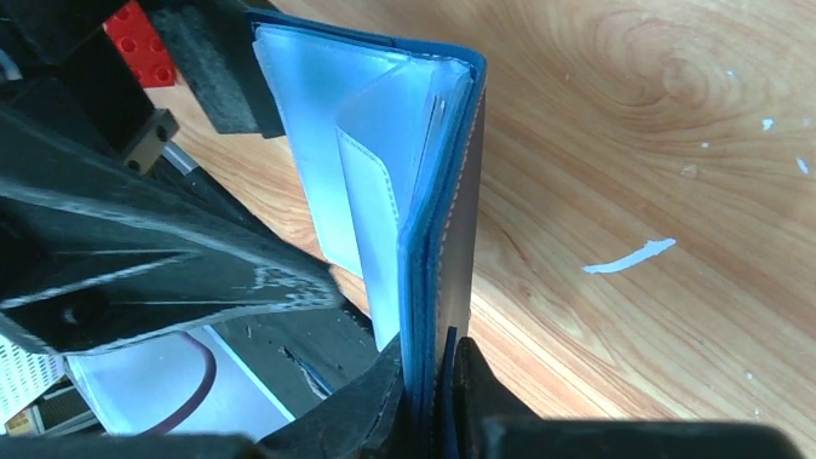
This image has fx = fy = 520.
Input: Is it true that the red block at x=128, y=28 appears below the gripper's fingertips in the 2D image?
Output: Nope.
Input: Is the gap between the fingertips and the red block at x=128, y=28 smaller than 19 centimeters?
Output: Nope.
